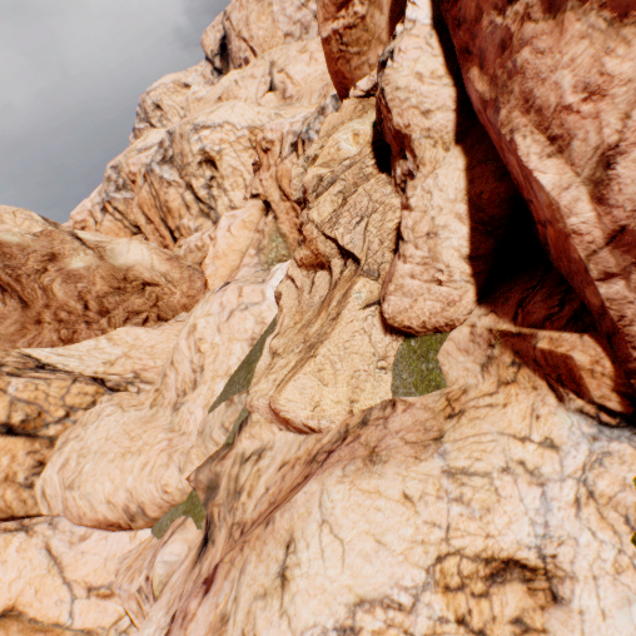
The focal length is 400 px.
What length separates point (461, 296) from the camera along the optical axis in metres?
5.30

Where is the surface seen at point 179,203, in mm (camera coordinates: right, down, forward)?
(-15149, -12784, 44398)

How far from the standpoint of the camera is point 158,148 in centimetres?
4635

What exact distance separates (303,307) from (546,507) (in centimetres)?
569

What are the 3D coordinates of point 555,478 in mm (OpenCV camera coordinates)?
(2317, 1553, 3890)

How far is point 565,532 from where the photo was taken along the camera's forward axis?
3679mm

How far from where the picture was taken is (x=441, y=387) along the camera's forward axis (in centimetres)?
560

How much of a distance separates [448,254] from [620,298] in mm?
2269

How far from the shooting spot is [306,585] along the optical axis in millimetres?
3861

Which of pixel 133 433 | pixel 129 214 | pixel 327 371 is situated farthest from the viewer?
pixel 129 214

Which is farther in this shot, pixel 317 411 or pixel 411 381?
pixel 317 411

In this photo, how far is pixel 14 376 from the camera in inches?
641

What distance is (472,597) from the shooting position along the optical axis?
11.9 feet

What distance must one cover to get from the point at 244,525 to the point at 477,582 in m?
3.90

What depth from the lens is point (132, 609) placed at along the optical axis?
10.1m

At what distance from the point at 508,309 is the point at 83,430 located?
47.0 feet

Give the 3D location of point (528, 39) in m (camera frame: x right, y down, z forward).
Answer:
(2.09, -2.76, 3.64)

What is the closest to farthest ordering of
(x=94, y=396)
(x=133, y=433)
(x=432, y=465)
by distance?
1. (x=432, y=465)
2. (x=133, y=433)
3. (x=94, y=396)

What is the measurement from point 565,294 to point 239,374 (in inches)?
342

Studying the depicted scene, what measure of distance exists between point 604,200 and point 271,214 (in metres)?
28.1

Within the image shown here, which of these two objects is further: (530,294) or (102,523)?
(102,523)

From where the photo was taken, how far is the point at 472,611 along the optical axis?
358 centimetres

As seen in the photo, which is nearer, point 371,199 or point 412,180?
point 412,180
